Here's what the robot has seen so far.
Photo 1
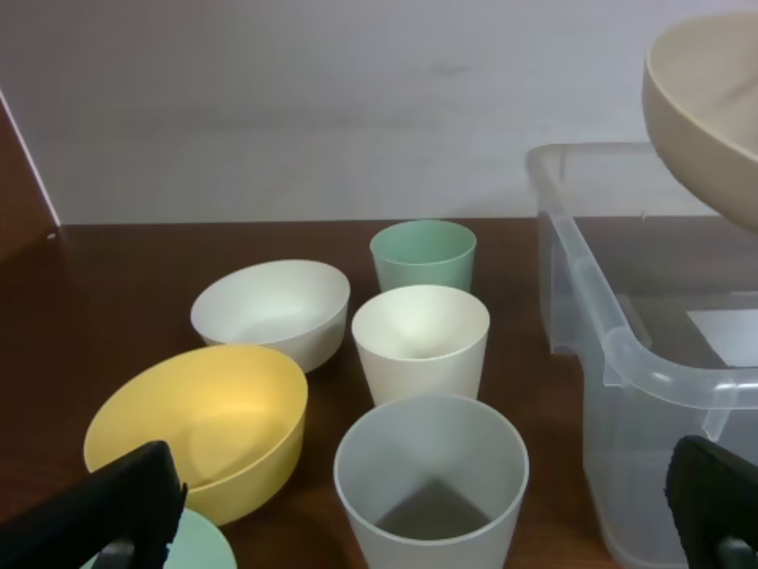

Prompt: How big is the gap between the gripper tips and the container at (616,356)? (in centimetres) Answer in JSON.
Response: {"answer_cm": 12.0}

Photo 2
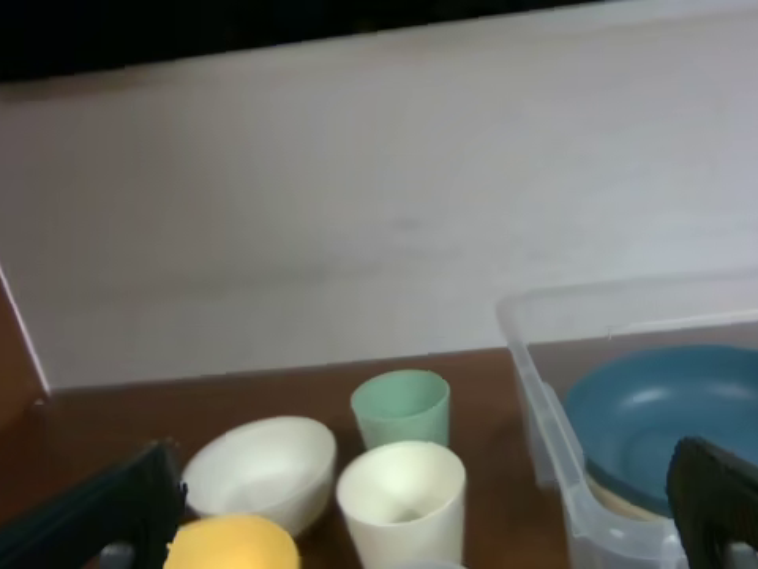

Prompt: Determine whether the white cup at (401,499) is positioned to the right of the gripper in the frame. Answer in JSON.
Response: {"answer": false}

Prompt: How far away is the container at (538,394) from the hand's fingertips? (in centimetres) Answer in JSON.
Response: {"answer_cm": 21.3}

